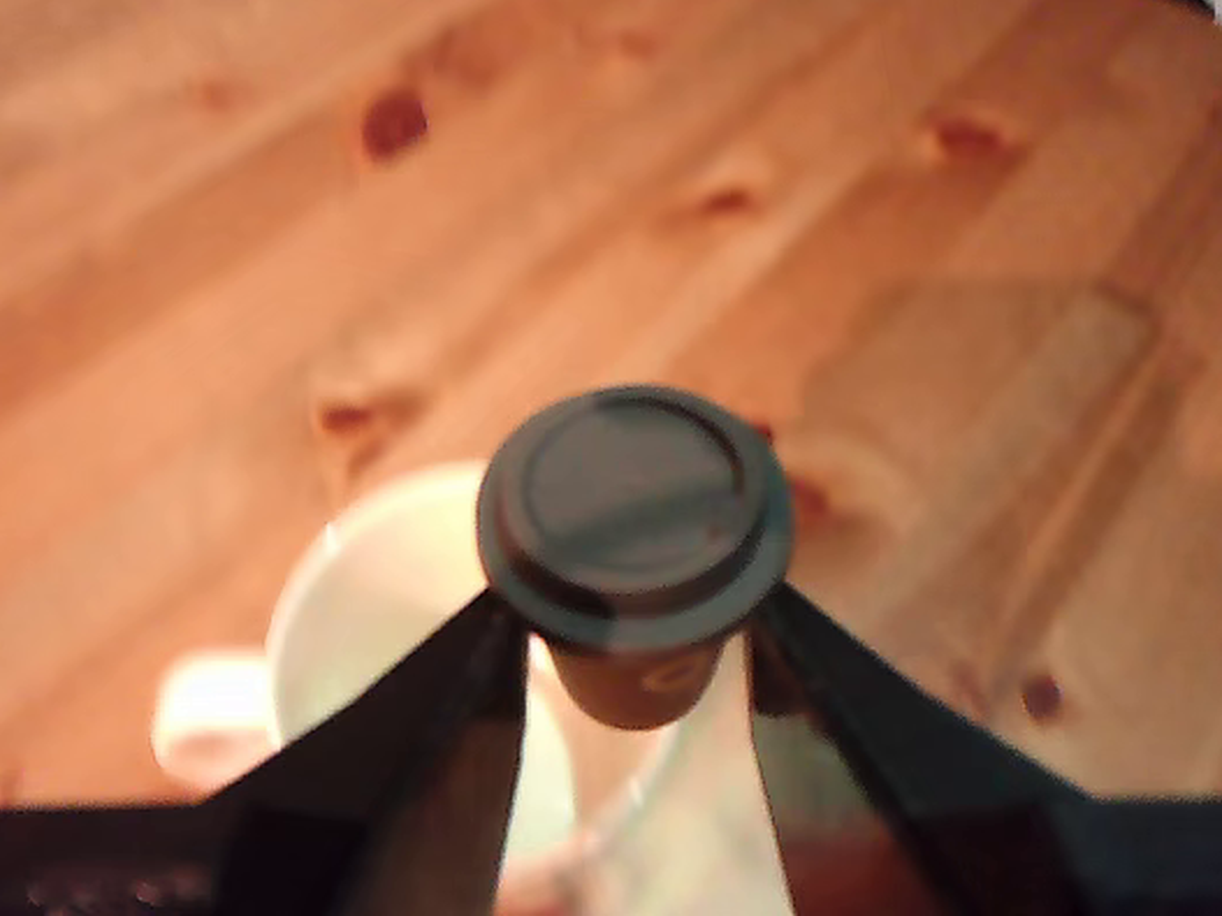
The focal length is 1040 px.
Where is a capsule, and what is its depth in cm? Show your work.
Location: (636, 529)
Edges: (538, 634), (748, 424)
Span in pixels = √((748 - 538)² + (634 - 424)²) = 297 px
Actual span ≈ 3.3 cm
Distance from the camera = focal length · actual span / span in pixels = 1040 · 3.3 / 297 = 11.6 cm
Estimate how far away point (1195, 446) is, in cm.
34.4
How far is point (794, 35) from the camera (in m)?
0.474
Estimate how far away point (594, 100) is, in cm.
44.1
